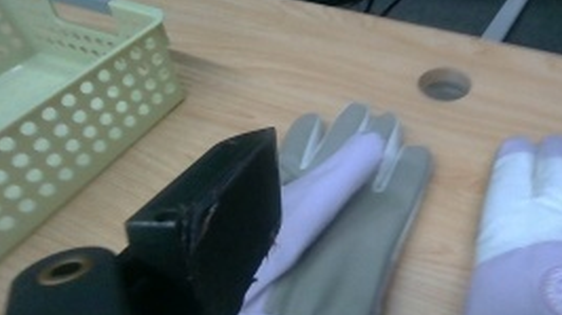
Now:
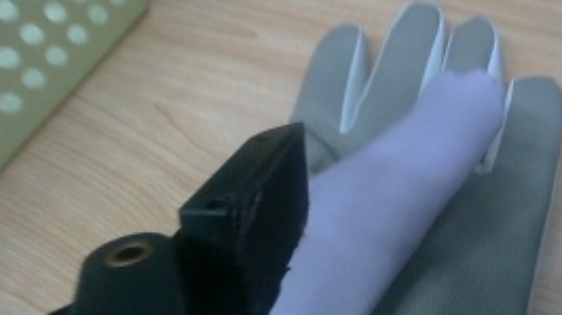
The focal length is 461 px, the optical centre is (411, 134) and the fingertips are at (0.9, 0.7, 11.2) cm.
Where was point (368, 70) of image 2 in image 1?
[321, 138]
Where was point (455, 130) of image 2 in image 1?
[356, 159]
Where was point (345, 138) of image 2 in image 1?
[302, 172]
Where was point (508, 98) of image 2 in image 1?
[398, 154]
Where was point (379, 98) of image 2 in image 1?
[325, 151]
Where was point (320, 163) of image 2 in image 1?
[286, 186]
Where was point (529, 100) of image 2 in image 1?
[411, 157]
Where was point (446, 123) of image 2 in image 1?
[352, 156]
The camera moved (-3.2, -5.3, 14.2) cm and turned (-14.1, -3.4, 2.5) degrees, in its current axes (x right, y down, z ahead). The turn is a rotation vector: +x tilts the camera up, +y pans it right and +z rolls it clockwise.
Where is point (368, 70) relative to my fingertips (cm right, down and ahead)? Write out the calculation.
Same point in image 1: (321, 138)
Lens distortion: small
Without the rotation = (321, 138) rotated by (14.1, 3.4, -2.5) degrees = (345, 26)
Parallax in y = 26 − 70 = -44 px
Pixels from centre = 26 − 134 = -108 px
Depth = (focal length × move down − pixels from centre × move ahead) ÷ parallax = (461 × (-5.3) − (-108) × 14.2) ÷ (-44) = (-2443.3 − (-1533.6)) ÷ (-44) = -909.7 ÷ (-44) = 20.7 cm
Right of the camera = (x − centre x) × depth ÷ focal length = (368 − 411) × 20.7 ÷ 461 = -1.9 cm
Down from the camera = (y − centre y) × depth ÷ focal length = (70 − 134) × 20.7 ÷ 461 = -2.9 cm
From the fingertips = (right, down, depth) − fingertips = (-1.9, -2.9, 20.7) − (0.9, 0.7, 11.2) = (-2.8, -3.6, 9.5) cm
Is that point where the fingertips would close? no
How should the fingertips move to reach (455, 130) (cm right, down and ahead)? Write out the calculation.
Same point in image 1: (356, 159)
Lens distortion: small
Without the rotation = (356, 159) rotated by (14.1, 3.4, -2.5) degrees = (382, 46)
Parallax in y = 46 − 130 = -84 px
Pixels from centre = 46 − 134 = -88 px
Depth = (focal length × move down − pixels from centre × move ahead) ÷ parallax = (461 × (-5.3) − (-88) × 14.2) ÷ (-84) = (-2443.3 − (-1249.6)) ÷ (-84) = -1193.7 ÷ (-84) = 14.2 cm
Right of the camera = (x − centre x) × depth ÷ focal length = (455 − 411) × 14.2 ÷ 461 = 1.4 cm
Down from the camera = (y − centre y) × depth ÷ focal length = (130 − 134) × 14.2 ÷ 461 = -0.1 cm
From the fingertips = (right, down, depth) − fingertips = (1.4, -0.1, 14.2) − (0.9, 0.7, 11.2) = (0.5, -0.8, 3.0) cm
Is that point where the fingertips would close? no
